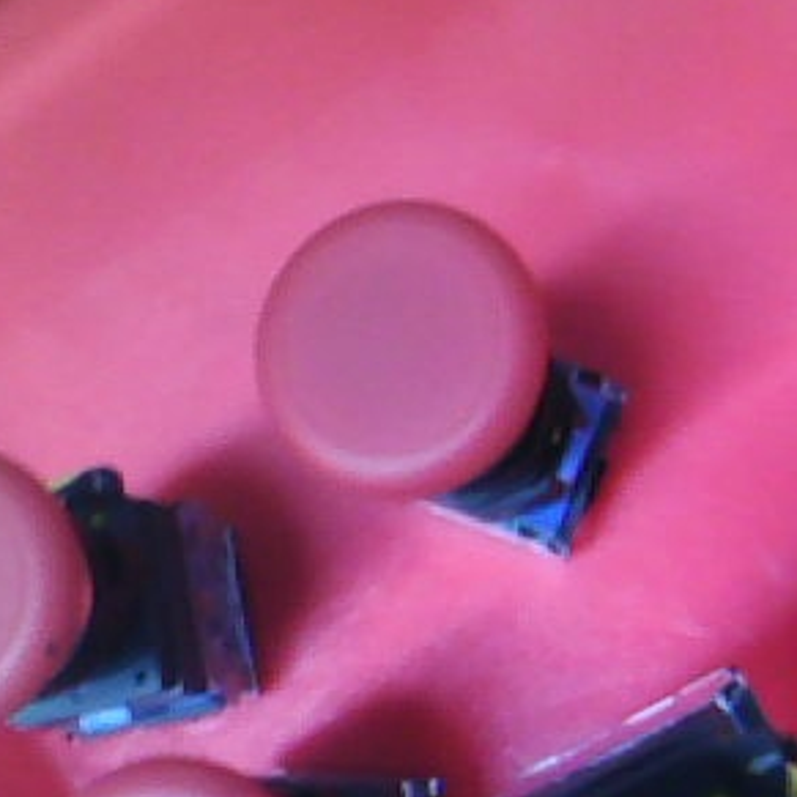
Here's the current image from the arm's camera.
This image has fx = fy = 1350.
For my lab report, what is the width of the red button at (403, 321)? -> Probably around 1.5 in.
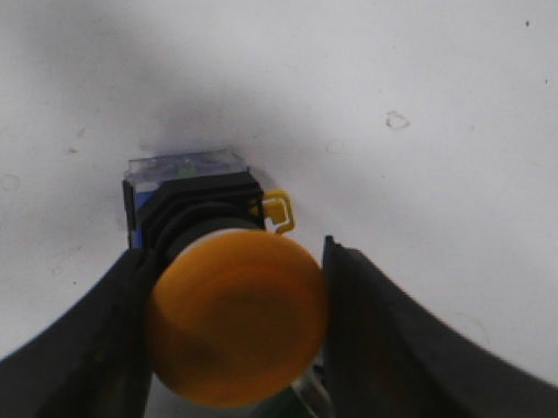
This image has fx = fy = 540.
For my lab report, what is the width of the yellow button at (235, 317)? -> Probably around 1.5 in.
